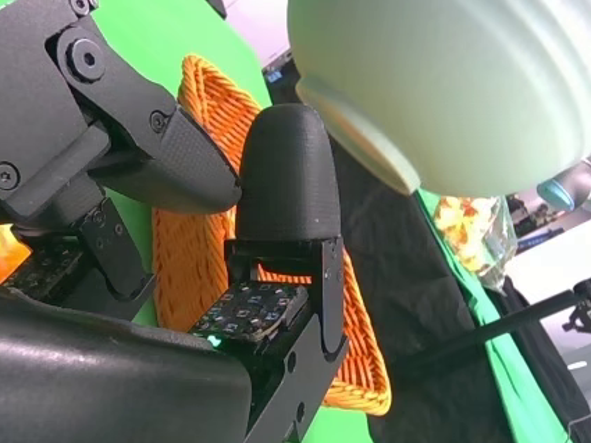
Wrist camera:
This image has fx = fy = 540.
Tell me the distance from the camera to the spot at (192, 414). Roughly is fine. Answer: 69 mm
Now determine: the spot at (205, 397) or the bowl at (474, 50), which is farther from the camera? Answer: the bowl at (474, 50)
Distance from camera to the basket at (212, 246): does it exceed 140 mm? Answer: yep
What's the range from the camera to the spot at (142, 408)? Roughly is fine. Answer: 62 mm
How much farther off is the spot at (512, 345) than the spot at (11, 15)? Roughly is fine. Answer: 933 mm
Between the spot at (459, 175) and the spot at (590, 203), which is nearer the lens? Answer: the spot at (459, 175)
